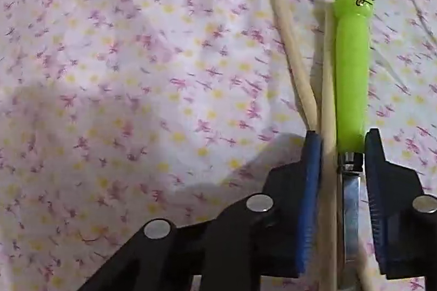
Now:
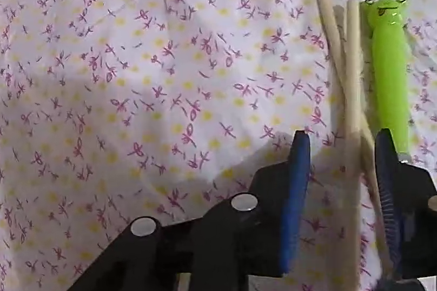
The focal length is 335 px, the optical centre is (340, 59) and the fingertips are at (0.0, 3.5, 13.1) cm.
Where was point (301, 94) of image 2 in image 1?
[238, 88]
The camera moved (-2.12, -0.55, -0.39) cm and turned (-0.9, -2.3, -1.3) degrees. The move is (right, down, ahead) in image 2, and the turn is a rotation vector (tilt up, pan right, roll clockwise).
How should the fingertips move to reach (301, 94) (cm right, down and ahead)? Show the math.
In image 1: (238, 88)
Lens distortion: small
With the camera's turn undone = (238, 88) rotated by (0.9, 2.3, 1.3) degrees = (252, 80)
Shift in x = 252 − 301 = -49 px
Pixels from centre = 252 − 340 = -88 px
Depth = (focal length × move right − pixels from centre × move ahead) ÷ shift = (335 × (-2.12) − (-88) × (-0.39)) ÷ (-49) = (-710.2 − 34.32) ÷ (-49) = -744.52 ÷ (-49) = 15.2 cm
Right of the camera = (x − centre x) × depth ÷ focal length = (301 − 340) × 15.2 ÷ 335 = -1.8 cm
Down from the camera = (y − centre y) × depth ÷ focal length = (94 − 59) × 15.2 ÷ 335 = 1.6 cm
From the fingertips = (right, down, depth) − fingertips = (-1.8, 1.6, 15.2) − (0.0, 3.5, 13.1) = (-1.8, -1.9, 2.1) cm
Between the fingers? no
